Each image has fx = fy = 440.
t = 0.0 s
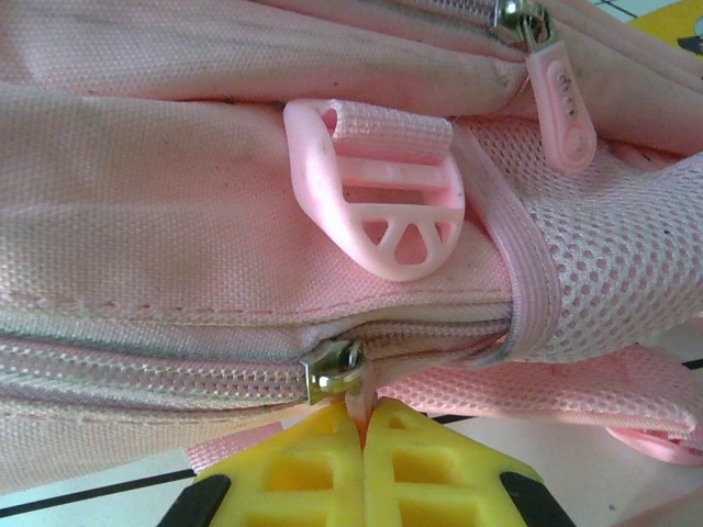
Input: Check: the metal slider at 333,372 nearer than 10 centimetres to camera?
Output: Yes.
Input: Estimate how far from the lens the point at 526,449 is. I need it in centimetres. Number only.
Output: 17.0
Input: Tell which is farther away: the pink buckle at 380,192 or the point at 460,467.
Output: pink buckle at 380,192
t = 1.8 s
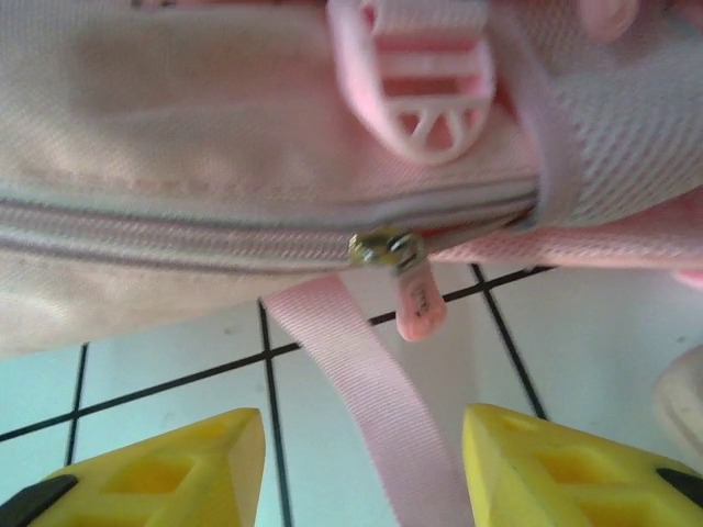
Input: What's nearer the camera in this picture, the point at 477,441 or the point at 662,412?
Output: point at 477,441
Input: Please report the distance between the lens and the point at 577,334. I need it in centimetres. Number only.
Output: 16.5
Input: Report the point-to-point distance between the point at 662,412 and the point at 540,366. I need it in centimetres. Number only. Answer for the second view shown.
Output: 3.9
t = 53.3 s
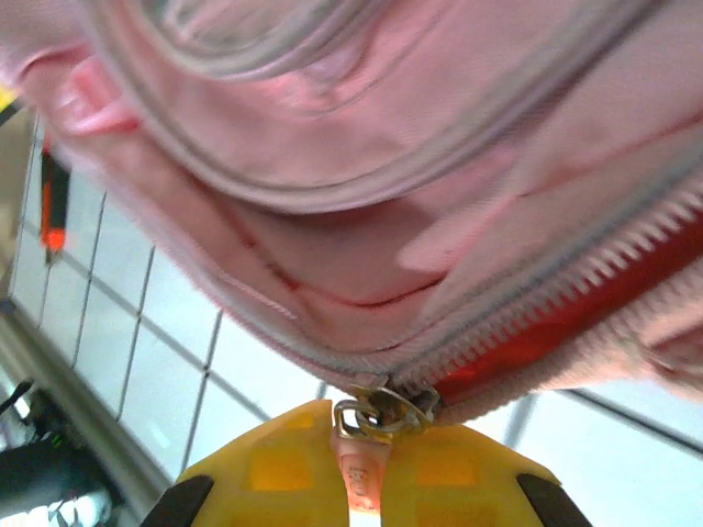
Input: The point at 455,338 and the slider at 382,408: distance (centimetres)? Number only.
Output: 2.0
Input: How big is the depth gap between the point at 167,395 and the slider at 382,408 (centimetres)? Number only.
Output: 25.1
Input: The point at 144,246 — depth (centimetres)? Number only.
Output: 35.9
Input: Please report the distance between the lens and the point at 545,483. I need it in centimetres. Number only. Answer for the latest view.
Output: 6.0
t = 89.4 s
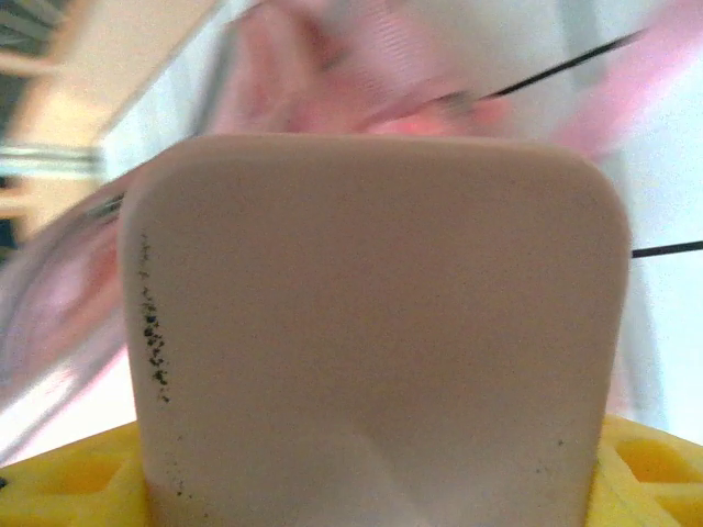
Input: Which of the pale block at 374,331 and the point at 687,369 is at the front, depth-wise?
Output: pale block at 374,331
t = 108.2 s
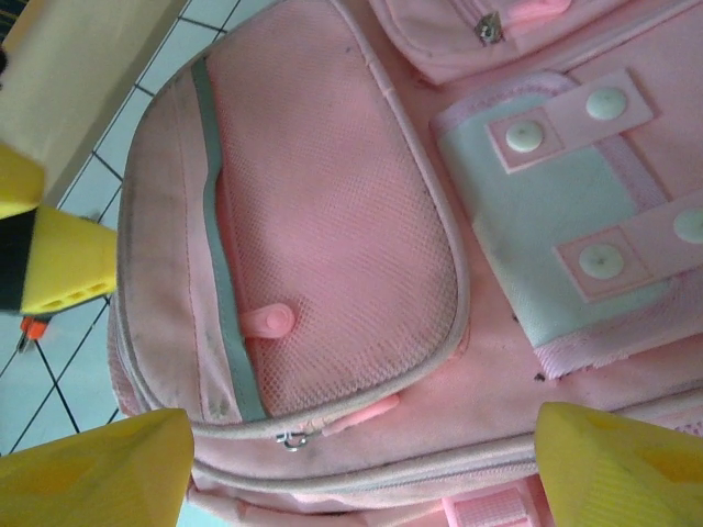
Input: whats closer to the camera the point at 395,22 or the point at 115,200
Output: point at 395,22
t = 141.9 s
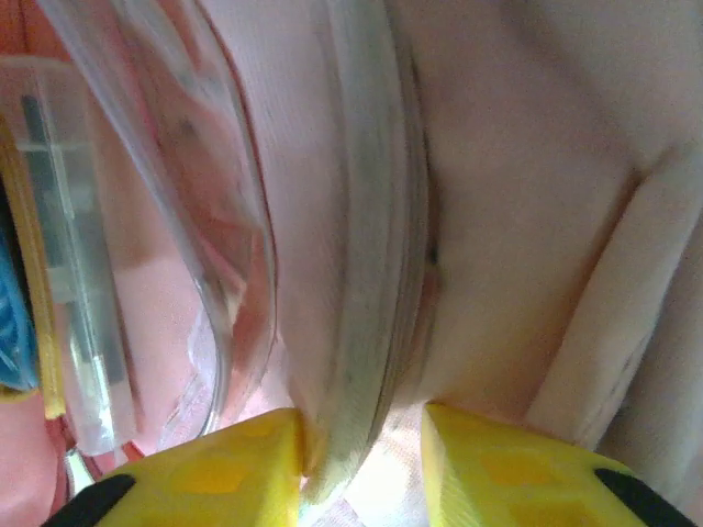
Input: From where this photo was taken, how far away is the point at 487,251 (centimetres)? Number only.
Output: 7.8
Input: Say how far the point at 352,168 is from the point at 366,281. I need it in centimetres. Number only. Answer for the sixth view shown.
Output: 2.1
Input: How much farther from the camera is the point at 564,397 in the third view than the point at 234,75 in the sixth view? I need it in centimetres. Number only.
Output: 8.6
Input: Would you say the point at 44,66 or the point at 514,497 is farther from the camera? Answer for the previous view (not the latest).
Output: point at 44,66
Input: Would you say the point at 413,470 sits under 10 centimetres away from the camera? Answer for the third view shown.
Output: Yes.
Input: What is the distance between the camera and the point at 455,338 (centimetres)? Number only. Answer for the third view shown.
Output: 8.4
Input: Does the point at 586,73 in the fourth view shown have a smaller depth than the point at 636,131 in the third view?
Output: No.
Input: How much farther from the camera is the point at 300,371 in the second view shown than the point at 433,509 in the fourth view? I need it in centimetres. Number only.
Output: 12.2
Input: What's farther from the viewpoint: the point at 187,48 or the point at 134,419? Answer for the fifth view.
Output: point at 187,48
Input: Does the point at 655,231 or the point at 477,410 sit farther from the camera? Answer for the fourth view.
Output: point at 655,231
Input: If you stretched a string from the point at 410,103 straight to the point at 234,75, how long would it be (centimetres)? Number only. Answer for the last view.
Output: 3.7
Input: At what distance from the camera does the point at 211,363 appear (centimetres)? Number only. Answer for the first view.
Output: 7.9
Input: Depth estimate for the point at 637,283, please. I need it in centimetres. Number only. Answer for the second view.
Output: 16.8
